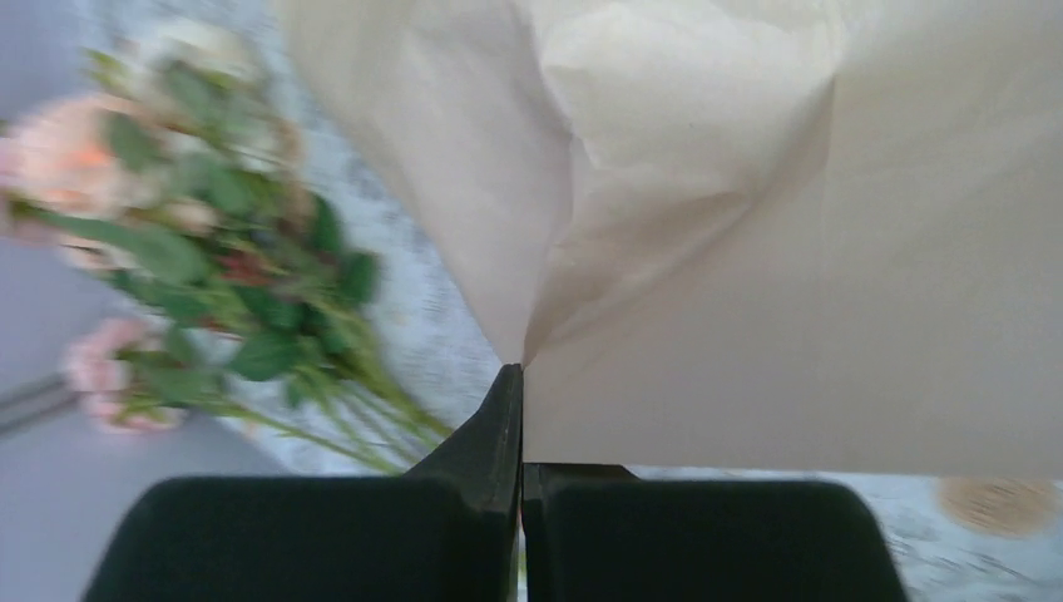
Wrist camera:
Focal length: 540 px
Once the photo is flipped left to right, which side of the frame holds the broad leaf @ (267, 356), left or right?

right

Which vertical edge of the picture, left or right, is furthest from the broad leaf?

right

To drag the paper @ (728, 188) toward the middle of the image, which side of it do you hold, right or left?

left

